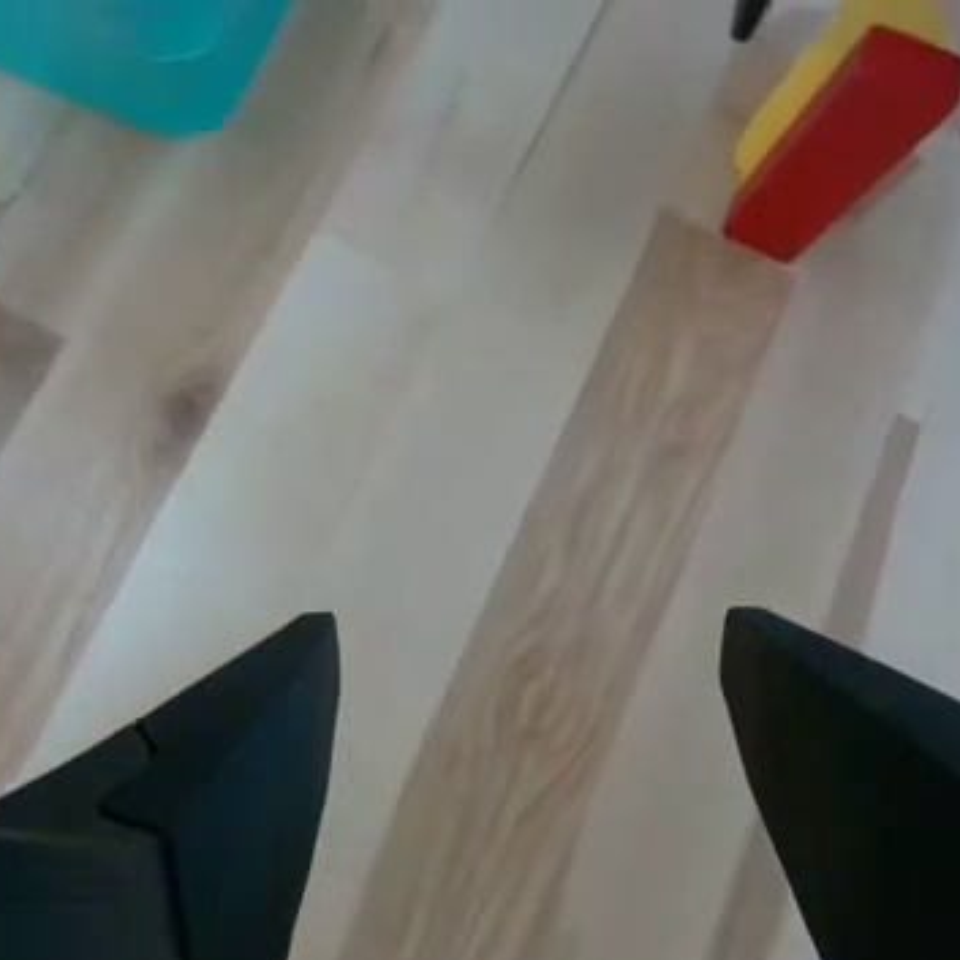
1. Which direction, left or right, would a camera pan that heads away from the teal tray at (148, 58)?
Right.
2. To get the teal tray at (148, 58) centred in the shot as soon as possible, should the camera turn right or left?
Left.
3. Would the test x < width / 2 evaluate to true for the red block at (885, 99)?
No.
